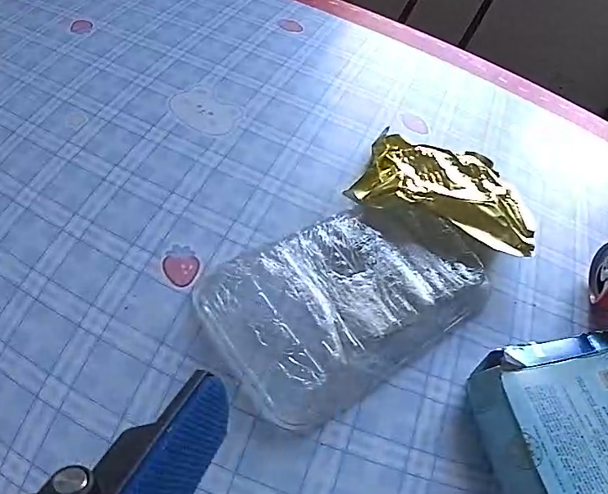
Could you work out the distance between the spot at pixel (473, 285) and the spot at pixel (82, 321) in centimeters?
25.1 cm

Tell me the distance from the viewpoint to the spot at pixel (84, 190). Give it in centimeters.
33.5 cm

Roughly how far is the spot at pixel (358, 272) from the spot at pixel (84, 190) in the actual scene in centimeters?
20.2 cm

